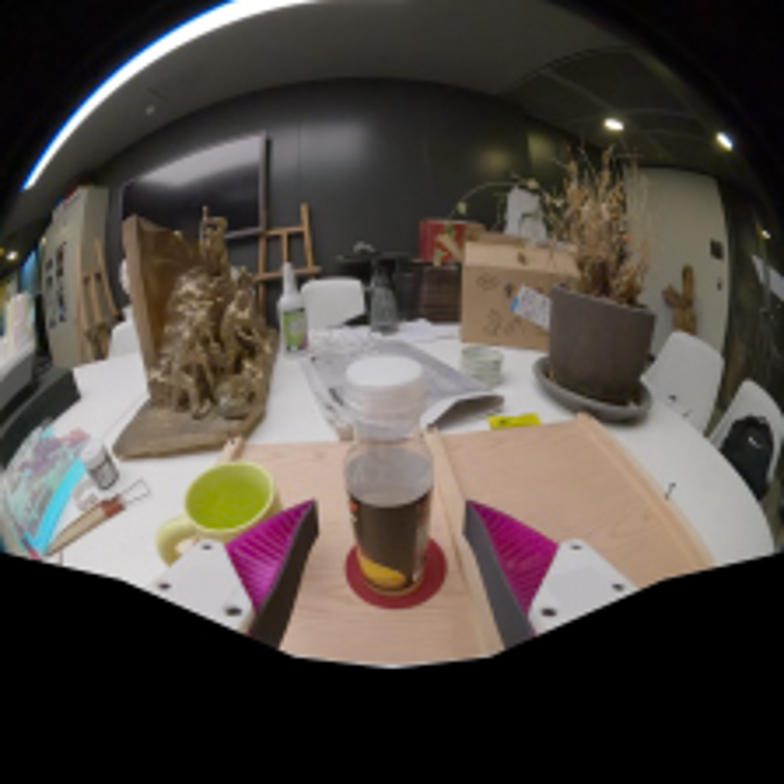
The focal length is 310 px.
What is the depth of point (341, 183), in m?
1.924
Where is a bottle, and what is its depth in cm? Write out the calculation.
Pixel: (386, 470)
Opposite edges: (344, 476), (432, 476)
Size in pixels = 432 - 344 = 88 px
True size: about 4.7 cm
Depth = focal length * true size / size in pixels = 310 * 4.7 / 88 = 16.6 cm
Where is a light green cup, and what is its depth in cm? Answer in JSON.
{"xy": [229, 498], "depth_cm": 22.9}
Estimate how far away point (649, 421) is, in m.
0.426
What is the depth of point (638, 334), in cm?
37.1
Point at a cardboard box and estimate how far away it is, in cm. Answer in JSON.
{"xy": [495, 267], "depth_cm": 70.5}
